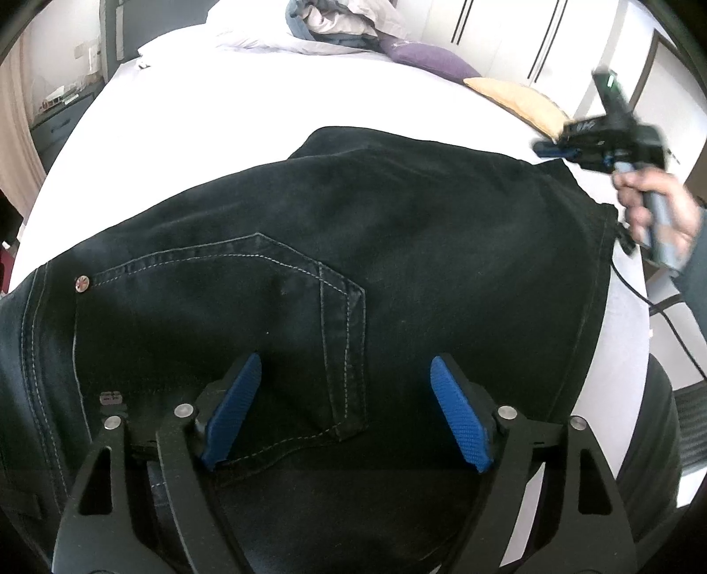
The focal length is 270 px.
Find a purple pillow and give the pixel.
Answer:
(424, 58)

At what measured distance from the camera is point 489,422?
2.70 inches

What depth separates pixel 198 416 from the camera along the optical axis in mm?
69

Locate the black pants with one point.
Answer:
[354,247]

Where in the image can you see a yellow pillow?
[517,102]

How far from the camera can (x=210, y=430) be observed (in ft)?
0.21

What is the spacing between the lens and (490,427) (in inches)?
2.62

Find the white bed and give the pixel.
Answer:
[230, 115]

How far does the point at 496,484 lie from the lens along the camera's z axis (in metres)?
0.04
